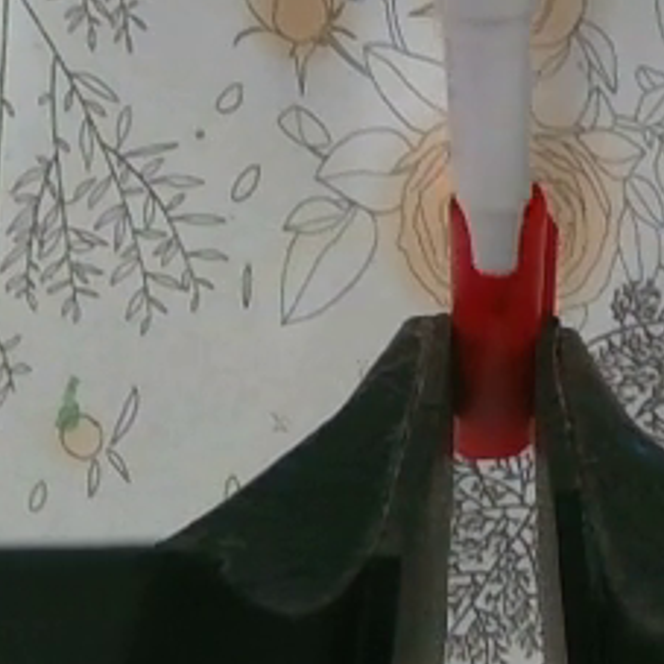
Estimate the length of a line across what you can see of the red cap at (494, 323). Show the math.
Real span ≈ 1.1 cm
Edges: (451, 323), (545, 323)
Span in pixels = 545 − 451 = 94 px
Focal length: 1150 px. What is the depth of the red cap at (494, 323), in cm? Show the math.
Depth = focal length × real span / span in pixels = 1150 × 1.1 / 94 = 13.5 cm
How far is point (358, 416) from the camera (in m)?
0.110
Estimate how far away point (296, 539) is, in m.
0.080
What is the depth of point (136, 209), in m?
0.208
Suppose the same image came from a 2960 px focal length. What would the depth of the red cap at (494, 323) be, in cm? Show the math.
Depth = focal length × real span / span in pixels = 2960 × 1.1 / 94 = 34.6 cm
